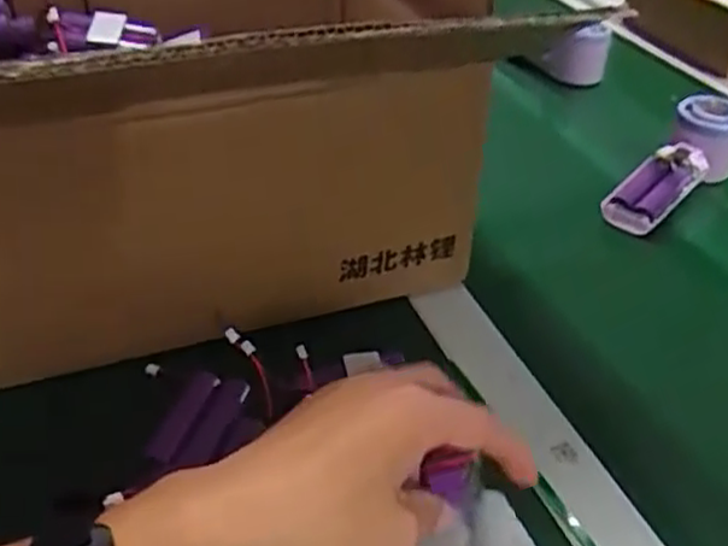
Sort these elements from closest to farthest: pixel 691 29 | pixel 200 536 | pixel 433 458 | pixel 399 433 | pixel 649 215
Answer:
1. pixel 200 536
2. pixel 399 433
3. pixel 433 458
4. pixel 649 215
5. pixel 691 29

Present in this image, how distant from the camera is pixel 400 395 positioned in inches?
12.48

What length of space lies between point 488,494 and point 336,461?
12.8cm

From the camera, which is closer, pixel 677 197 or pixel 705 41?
pixel 677 197

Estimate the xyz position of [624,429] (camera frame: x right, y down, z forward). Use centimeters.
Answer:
(19.6, 11.8, 62.5)

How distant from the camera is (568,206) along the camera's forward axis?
900mm

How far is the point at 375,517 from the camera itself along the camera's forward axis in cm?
29.9

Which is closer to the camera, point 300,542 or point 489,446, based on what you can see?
point 300,542

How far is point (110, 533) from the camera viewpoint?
0.917ft

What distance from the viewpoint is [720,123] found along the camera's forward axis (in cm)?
68.4

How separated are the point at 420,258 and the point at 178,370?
0.165m

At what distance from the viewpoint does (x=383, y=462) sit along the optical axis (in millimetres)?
303

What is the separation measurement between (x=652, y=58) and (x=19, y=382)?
26.04 inches

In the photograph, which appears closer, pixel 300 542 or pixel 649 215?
pixel 300 542

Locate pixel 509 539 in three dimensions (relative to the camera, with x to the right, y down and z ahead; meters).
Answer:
(0.067, 0.123, 0.381)

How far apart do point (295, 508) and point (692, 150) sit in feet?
1.712

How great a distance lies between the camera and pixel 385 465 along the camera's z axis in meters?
0.303

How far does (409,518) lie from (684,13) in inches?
39.45

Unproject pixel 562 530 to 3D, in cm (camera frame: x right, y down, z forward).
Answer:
(8.5, 11.1, 35.8)

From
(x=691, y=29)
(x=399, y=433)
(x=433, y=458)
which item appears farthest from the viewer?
(x=691, y=29)

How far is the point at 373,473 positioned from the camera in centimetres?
29.9

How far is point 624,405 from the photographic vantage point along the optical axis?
24.53 inches

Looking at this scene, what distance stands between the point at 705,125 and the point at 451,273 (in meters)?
0.296
